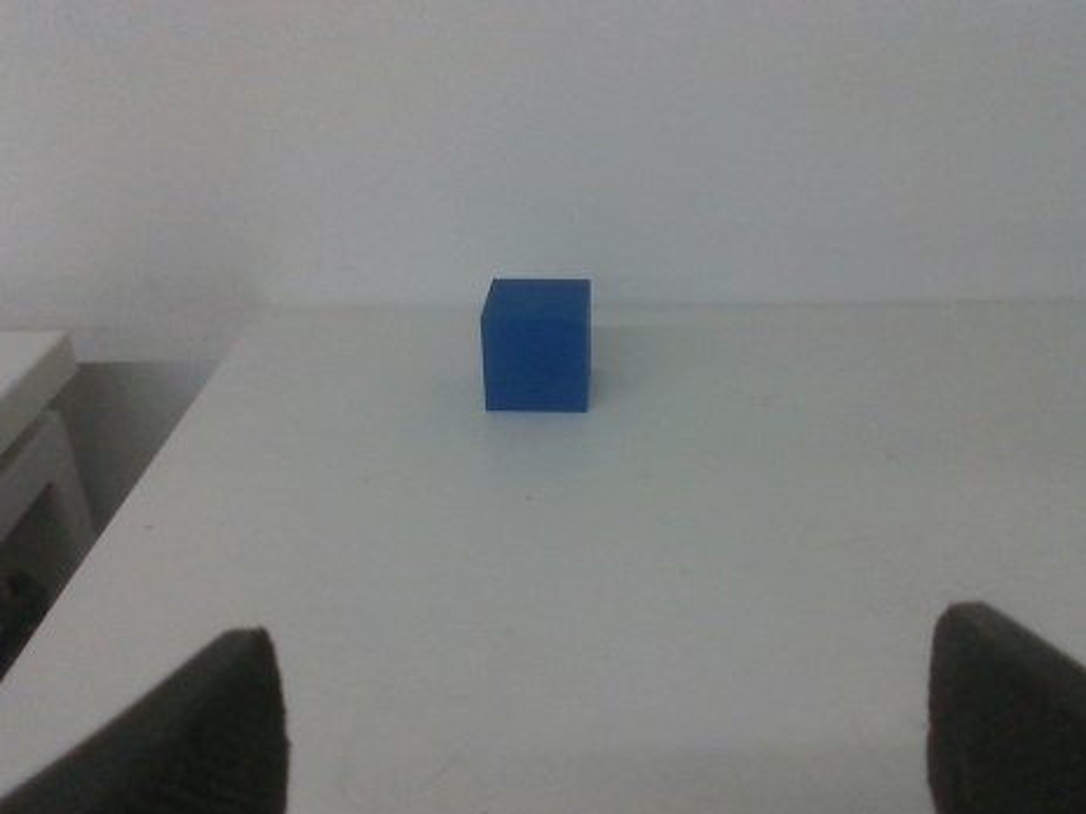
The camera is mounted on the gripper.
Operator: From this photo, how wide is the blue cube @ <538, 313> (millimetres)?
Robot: 51 millimetres.
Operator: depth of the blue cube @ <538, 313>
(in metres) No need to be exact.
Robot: 0.51 metres.
